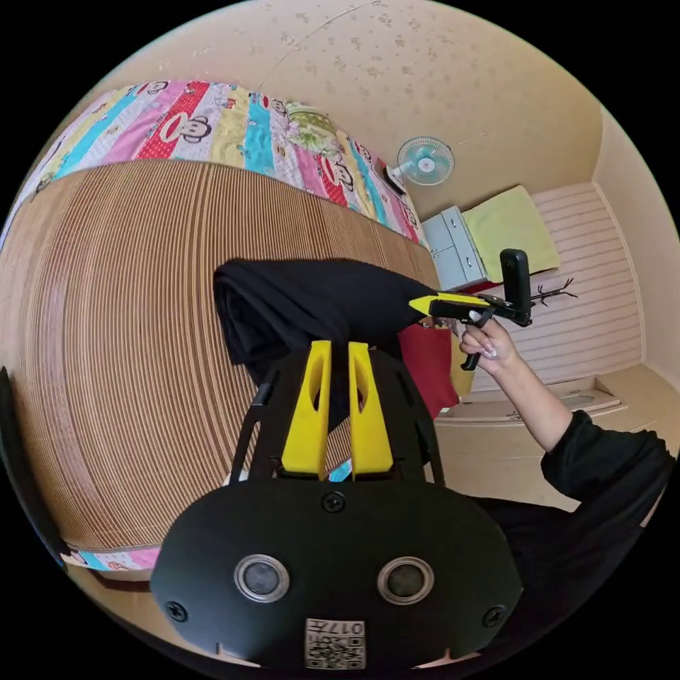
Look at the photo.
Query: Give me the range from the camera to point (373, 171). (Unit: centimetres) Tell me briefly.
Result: Seen from the camera, point (373, 171) lies at a depth of 82.1 centimetres.
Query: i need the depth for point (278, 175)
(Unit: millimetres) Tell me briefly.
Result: From the viewpoint of this photo, point (278, 175) is 397 millimetres away.
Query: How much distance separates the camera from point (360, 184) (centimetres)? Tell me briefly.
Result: Relative to the camera, point (360, 184) sits at a depth of 68.1 centimetres.
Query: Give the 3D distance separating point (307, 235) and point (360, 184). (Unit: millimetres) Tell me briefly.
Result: The real-world distance between point (307, 235) and point (360, 184) is approximately 514 millimetres.
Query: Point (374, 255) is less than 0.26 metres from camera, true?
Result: no
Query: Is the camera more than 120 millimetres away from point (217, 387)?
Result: yes
